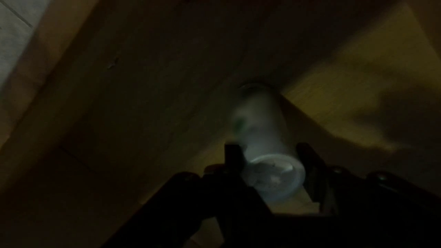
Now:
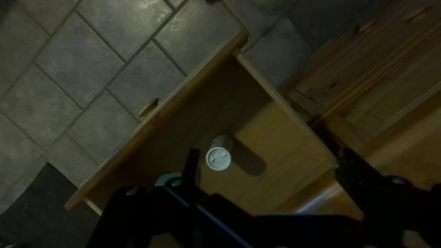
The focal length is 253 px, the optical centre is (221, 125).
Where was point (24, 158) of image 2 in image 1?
out of view
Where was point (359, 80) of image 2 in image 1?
out of view
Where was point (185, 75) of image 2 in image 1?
out of view
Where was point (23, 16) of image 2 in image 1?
out of view
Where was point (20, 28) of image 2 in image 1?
out of view
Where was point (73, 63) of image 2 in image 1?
out of view
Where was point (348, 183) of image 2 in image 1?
on the gripper
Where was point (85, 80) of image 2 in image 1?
out of view
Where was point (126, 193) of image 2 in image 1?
on the gripper
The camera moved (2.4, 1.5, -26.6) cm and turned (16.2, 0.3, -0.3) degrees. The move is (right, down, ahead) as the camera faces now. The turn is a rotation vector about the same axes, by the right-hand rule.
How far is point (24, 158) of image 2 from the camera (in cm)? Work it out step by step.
Match in image 1: out of view, so can't triangulate
Depth ≈ 129.2 cm
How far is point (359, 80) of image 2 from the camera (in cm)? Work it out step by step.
Match in image 1: out of view, so can't triangulate
Depth ≈ 52.0 cm
